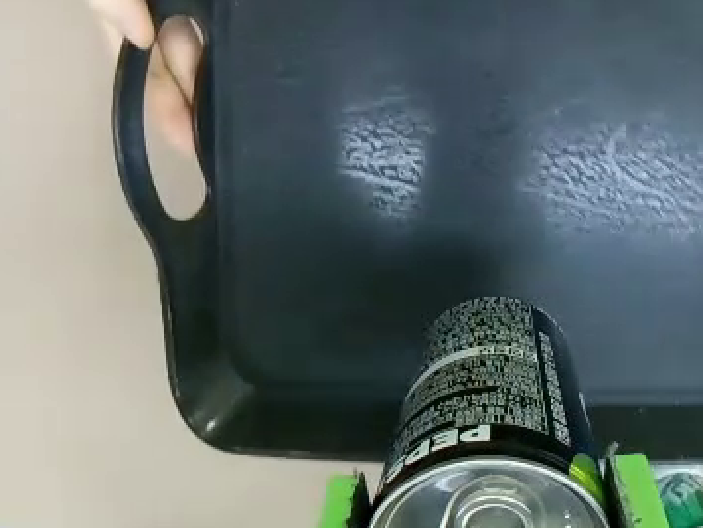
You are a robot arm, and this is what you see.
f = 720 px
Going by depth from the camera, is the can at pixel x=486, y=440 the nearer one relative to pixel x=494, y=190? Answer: Yes.
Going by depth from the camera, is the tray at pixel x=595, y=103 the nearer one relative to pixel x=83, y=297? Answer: Yes.
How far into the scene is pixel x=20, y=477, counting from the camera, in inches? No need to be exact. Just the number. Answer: 24
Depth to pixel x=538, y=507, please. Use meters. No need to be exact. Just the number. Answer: 0.14
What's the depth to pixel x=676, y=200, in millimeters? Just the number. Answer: 306
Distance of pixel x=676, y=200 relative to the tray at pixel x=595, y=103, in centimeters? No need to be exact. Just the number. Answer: 6
